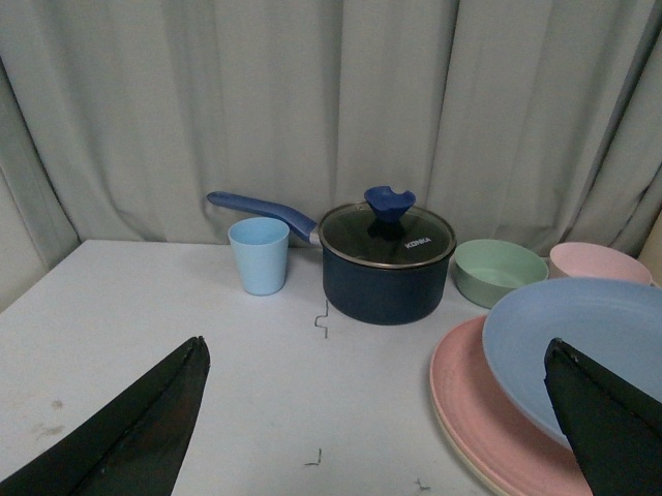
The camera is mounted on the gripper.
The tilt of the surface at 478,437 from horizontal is 15°.
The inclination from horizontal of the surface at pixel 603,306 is 35°.
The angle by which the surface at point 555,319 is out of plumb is 60°.
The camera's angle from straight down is 60°.
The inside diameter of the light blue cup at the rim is 0.07 m.
